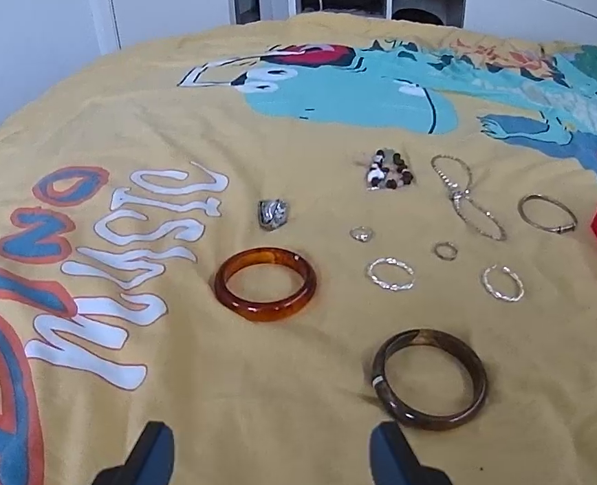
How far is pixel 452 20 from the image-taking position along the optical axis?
5.193 feet

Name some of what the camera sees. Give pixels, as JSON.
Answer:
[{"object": "beaded bracelet", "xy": [389, 170]}, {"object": "amber bangle", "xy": [265, 286]}, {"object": "dark brown bangle", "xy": [430, 379]}, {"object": "thin metal bangle", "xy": [547, 212]}, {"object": "chain necklace", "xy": [465, 195]}]

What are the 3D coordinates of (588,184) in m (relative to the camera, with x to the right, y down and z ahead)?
(0.374, -0.093, 0.454)

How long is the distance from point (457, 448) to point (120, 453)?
193 millimetres

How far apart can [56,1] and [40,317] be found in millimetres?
2155

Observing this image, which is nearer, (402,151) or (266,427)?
(266,427)

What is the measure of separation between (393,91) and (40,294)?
1.927 feet

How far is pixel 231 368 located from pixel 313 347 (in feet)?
0.18

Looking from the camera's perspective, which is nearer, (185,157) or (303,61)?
(185,157)

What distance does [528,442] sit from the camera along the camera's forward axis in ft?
0.69

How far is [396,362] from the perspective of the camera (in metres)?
0.26

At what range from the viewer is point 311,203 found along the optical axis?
408 millimetres

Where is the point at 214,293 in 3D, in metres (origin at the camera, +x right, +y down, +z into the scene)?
(-0.061, 0.037, 0.304)

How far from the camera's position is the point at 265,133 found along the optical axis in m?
0.52

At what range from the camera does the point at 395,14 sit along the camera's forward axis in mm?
1843

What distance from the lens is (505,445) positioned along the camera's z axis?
0.685 ft

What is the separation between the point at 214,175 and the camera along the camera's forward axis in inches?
17.37

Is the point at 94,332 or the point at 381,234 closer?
the point at 94,332
